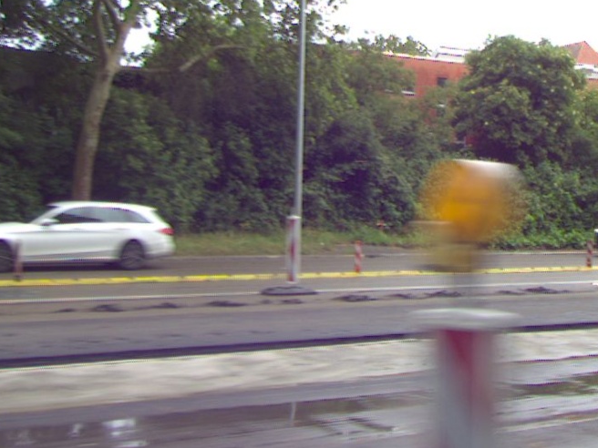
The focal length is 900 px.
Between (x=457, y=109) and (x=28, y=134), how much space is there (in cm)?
1925

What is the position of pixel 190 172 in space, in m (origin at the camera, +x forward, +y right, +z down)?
(25.99, -3.13, -1.43)

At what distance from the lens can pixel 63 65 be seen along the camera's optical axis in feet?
93.1

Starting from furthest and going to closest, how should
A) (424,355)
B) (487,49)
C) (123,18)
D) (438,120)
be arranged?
(487,49) → (438,120) → (123,18) → (424,355)

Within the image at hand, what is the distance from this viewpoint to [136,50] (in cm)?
3116

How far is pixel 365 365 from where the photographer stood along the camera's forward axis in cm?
864

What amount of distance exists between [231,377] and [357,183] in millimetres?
23454

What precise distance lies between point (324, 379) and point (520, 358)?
230cm

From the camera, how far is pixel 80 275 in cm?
1628

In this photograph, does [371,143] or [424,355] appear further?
[371,143]

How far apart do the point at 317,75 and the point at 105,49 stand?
23.4 feet

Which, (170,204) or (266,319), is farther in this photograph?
(170,204)

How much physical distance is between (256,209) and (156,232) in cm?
700

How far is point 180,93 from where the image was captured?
28068 mm

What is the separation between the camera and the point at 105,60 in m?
24.9

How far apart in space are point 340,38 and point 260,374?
22114 mm

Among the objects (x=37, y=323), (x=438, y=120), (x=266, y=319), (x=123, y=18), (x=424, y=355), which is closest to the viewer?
(x=424, y=355)

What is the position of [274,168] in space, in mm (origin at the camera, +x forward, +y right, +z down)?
(28472, -762, -1708)

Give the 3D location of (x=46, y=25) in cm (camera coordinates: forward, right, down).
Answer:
(2964, -823, -626)

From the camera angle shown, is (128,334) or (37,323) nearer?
(128,334)

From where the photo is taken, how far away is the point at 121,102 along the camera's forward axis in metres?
29.2

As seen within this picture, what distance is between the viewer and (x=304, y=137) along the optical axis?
96.6ft

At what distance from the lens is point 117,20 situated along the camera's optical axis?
83.1 feet
